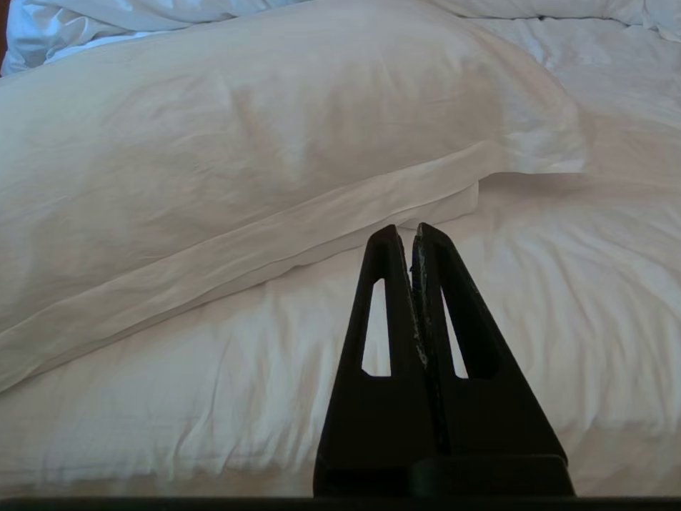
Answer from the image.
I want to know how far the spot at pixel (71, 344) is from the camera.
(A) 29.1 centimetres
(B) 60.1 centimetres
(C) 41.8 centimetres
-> C
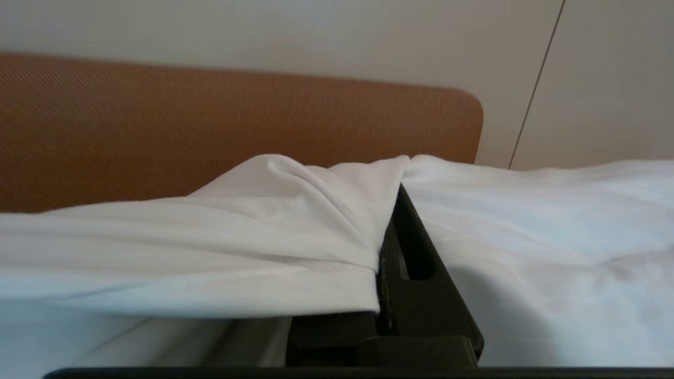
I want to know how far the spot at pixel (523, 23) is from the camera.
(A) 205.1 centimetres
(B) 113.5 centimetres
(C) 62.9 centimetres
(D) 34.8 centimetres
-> D
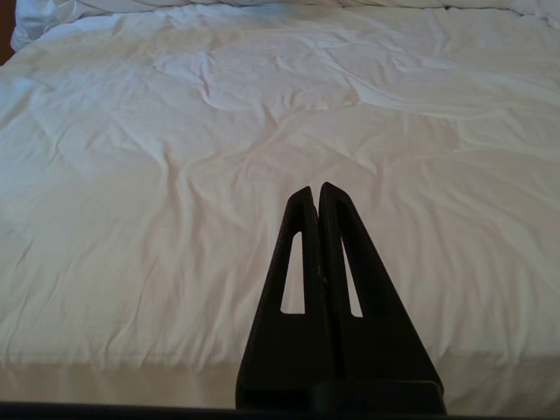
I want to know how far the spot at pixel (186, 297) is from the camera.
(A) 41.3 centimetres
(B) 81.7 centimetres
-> A
